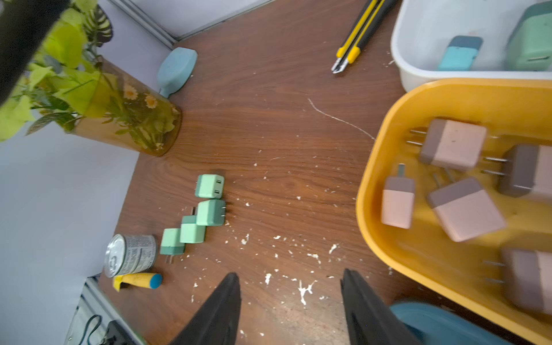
Which side of the mint green plug at pixel (x=192, y=231) would you tap to send it toward the middle of the picture, left or right?

left

Which half of a non-mirrored copy of this photo contains the mint green plug at pixel (x=192, y=231), left or right?

left

